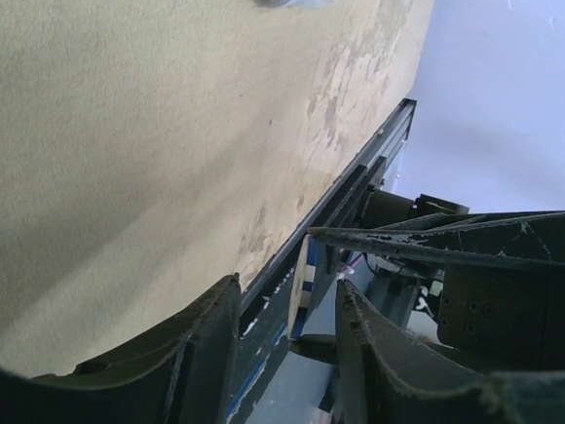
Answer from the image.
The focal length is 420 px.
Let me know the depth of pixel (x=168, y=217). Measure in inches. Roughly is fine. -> 7 inches
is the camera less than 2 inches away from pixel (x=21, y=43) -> no
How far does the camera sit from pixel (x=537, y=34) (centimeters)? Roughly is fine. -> 58 centimeters
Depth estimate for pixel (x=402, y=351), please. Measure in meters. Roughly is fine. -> 0.08 meters
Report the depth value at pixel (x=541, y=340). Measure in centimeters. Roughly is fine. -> 15 centimeters
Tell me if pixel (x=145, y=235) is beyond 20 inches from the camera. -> no
